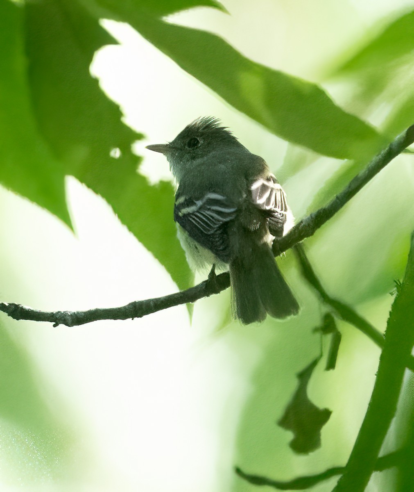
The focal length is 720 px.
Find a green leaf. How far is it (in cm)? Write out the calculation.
Location: (264, 91)
Edge pixels: (130, 16), (372, 152)
Span in the image = √((372 - 130)² + (152 - 16)²) = 278 px
Real span ≈ 16.1 cm
Distance from the camera = focal length · real span / span in the image = 720 · 16.1 / 278 = 41.7 cm
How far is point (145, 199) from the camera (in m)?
0.415
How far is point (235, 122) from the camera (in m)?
0.424
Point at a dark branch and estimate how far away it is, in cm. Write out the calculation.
Location: (318, 477)
Edge pixels: (238, 475), (397, 462)
Span in the image = √((397 - 238)² + (475 - 462)²) = 160 px
Real span ≈ 8.6 cm
Distance from the camera = focal length · real span / span in the image = 720 · 8.6 / 160 = 38.7 cm
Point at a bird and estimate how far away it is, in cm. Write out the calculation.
Location: (230, 216)
Edge pixels: (192, 122), (273, 317)
Span in the image = √((273 - 192)² + (317 - 122)²) = 211 px
Real span ≈ 11.6 cm
Distance from the camera = focal length · real span / span in the image = 720 · 11.6 / 211 = 39.6 cm
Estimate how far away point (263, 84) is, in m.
0.417
